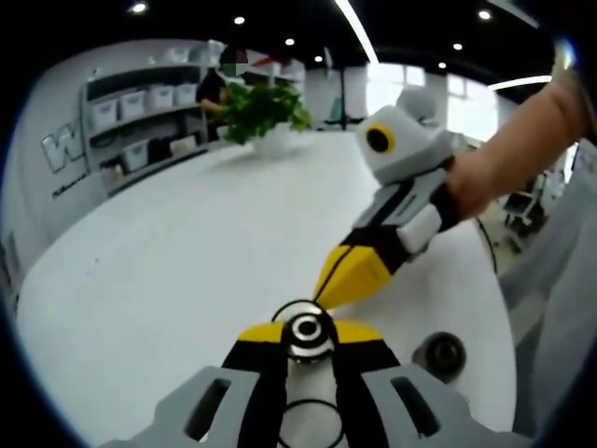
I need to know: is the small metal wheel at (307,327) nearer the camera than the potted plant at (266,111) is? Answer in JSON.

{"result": true}

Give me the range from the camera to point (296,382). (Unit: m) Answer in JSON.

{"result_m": 0.11}

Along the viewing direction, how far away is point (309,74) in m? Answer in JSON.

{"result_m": 3.67}

